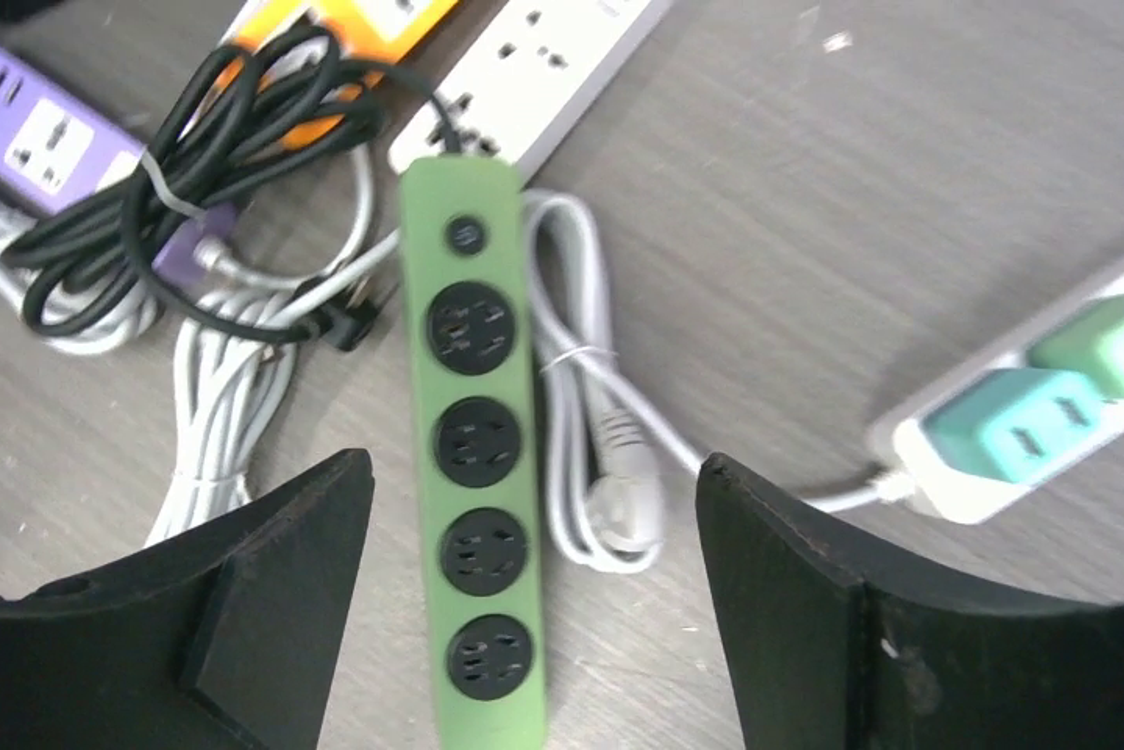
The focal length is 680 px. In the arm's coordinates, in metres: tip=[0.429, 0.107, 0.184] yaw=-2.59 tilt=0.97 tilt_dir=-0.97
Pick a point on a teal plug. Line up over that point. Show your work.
Teal plug: at (1004, 433)
Where the gripper would land: (556, 456)
Gap right in the picture ~ 0.154 m
Gap up in the picture ~ 0.008 m
Picture right, in the arm's axes = (cos(yaw), sin(yaw)) = (cos(-2.59), sin(-2.59)) = (-0.852, -0.524)
Picture up, in the arm's axes = (-sin(yaw), cos(yaw)) = (0.524, -0.852)
Move = gap right * picture right + gap up * picture up = 0.154 * (-0.852, -0.524) + 0.008 * (0.524, -0.852) = (-0.127, -0.088) m
Goal = tip + move = (0.429, 0.107) + (-0.127, -0.088) = (0.302, 0.019) m
Distance to move = sqrt((-0.127)**2 + (-0.088)**2) = 0.155 m
Already lined up (within 0.02 m)? 0.155 >= 0.02, so no
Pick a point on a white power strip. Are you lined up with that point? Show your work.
White power strip: at (525, 82)
Where the gripper would land: (556, 456)
Gap right in the picture ~ -0.013 m
Gap up in the picture ~ 0.160 m
Picture right, in the arm's axes = (cos(yaw), sin(yaw)) = (cos(-2.59), sin(-2.59)) = (-0.852, -0.524)
Picture up, in the arm's axes = (-sin(yaw), cos(yaw)) = (0.524, -0.852)
Move = gap right * picture right + gap up * picture up = -0.013 * (-0.852, -0.524) + 0.160 * (0.524, -0.852) = (0.095, -0.130) m
Goal = tip + move = (0.429, 0.107) + (0.095, -0.130) = (0.524, -0.023) m
Distance to move = sqrt(0.095**2 + (-0.130)**2) = 0.161 m
Lined up (within 0.02 m)? 0.161 >= 0.02, so no
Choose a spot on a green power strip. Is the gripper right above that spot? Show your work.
Green power strip: at (461, 203)
Where the gripper would land: (556, 456)
Gap right in the picture ~ -0.035 m
Gap up in the picture ~ 0.097 m
Picture right, in the arm's axes = (cos(yaw), sin(yaw)) = (cos(-2.59), sin(-2.59)) = (-0.852, -0.524)
Picture up, in the arm's axes = (-sin(yaw), cos(yaw)) = (0.524, -0.852)
Move = gap right * picture right + gap up * picture up = -0.035 * (-0.852, -0.524) + 0.097 * (0.524, -0.852) = (0.081, -0.064) m
Goal = tip + move = (0.429, 0.107) + (0.081, -0.064) = (0.510, 0.043) m
Distance to move = sqrt(0.081**2 + (-0.064)**2) = 0.103 m
Lined up (within 0.02 m)? 0.103 >= 0.02, so no
